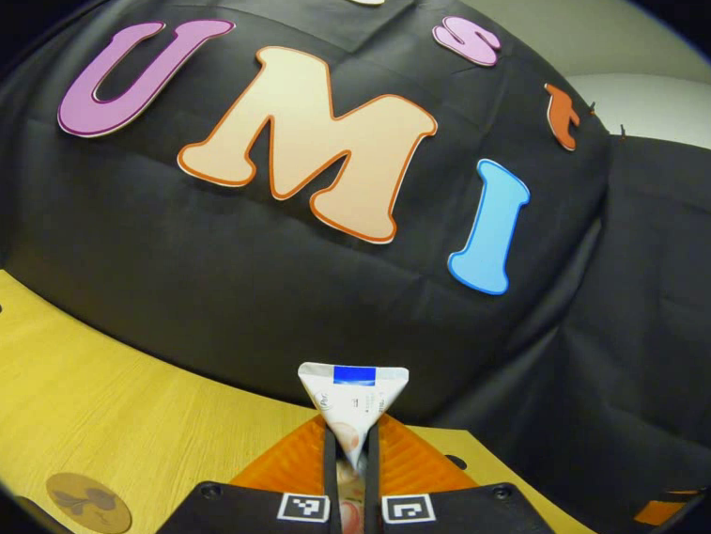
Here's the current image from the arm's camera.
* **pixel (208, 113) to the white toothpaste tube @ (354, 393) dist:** 45.3 cm
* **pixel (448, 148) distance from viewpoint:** 47.5 cm
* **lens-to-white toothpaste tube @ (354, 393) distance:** 11.8 cm
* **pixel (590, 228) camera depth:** 64.8 cm
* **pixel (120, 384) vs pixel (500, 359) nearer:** pixel (120, 384)
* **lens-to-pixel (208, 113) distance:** 35.2 cm
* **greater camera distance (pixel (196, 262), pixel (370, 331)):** pixel (370, 331)
